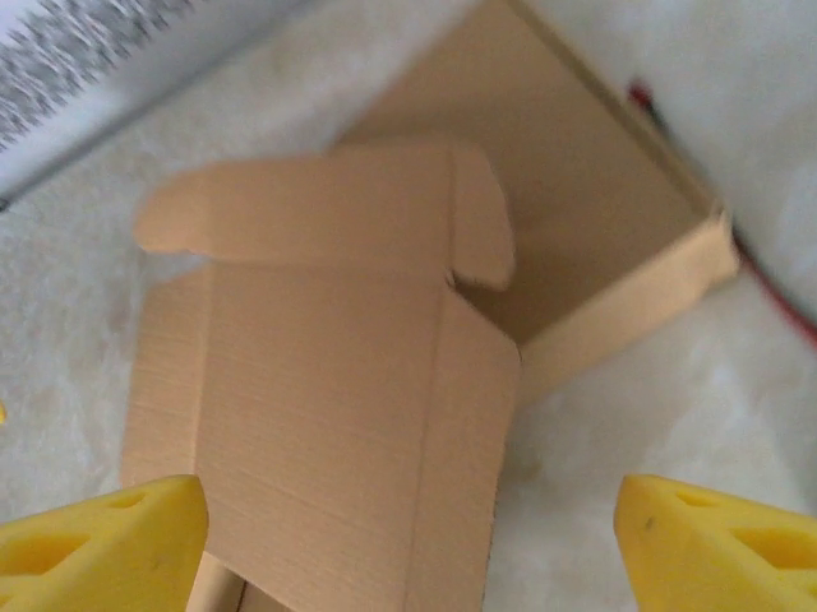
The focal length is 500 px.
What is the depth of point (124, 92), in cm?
50.4
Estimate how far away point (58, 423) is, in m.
0.472
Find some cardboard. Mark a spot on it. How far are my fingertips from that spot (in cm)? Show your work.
Where the fingertips would meet: at (412, 500), depth ≈ 9.3 cm
Cardboard: at (626, 239), depth ≈ 17.4 cm
Forward = object depth - fingertip depth = 17.4 - 9.3 = 8.1 cm
Right of the fingertips ≈ 7.5 cm
Down from the fingertips ≈ -6.1 cm
Straight-line distance = sqrt(forward^2 + right^2 + down^2) = sqrt(8.1^2 + 7.5^2 + (-6.1)^2) = 12.6 cm
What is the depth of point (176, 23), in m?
0.427
